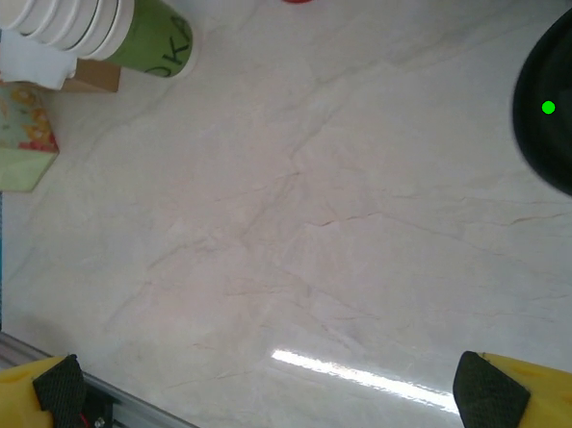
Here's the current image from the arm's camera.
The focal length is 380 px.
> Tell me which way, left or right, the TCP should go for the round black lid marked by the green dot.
Right
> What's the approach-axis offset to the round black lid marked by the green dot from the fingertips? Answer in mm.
Around 85 millimeters
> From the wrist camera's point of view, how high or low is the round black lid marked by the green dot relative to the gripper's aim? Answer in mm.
52 millimeters up
